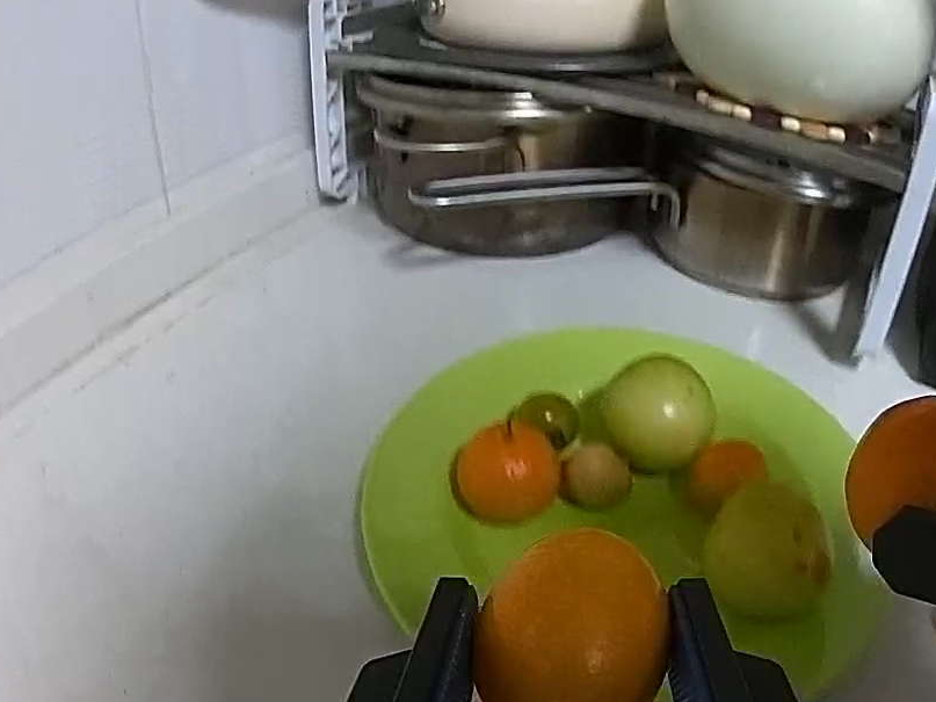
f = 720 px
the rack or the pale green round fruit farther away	The rack
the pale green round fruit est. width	4.8cm
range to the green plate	27.4cm
